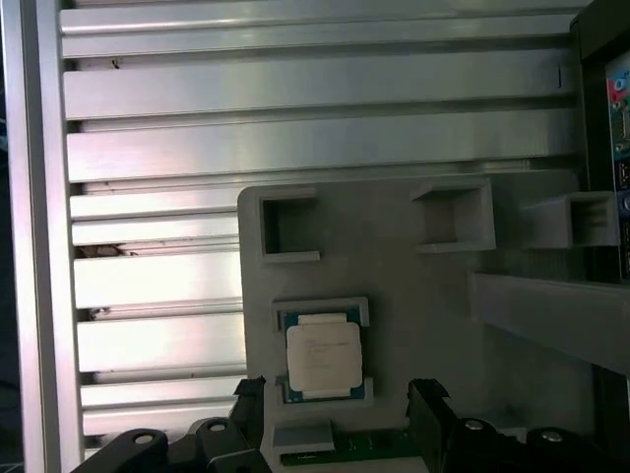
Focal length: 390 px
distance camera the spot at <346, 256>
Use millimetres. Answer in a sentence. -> From the viewpoint of this photo, the spot at <346, 256> is 241 mm away.
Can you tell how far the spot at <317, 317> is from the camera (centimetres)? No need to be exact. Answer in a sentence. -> The distance between the lens and the spot at <317, 317> is 23 cm.
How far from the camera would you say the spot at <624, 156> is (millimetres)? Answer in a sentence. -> In this image, the depth of the spot at <624, 156> is roughly 226 mm.
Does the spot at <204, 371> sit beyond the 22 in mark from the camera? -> No.
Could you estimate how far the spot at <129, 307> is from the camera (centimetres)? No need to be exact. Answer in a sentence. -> The depth of the spot at <129, 307> is 25 cm.
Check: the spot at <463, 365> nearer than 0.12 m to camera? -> No.
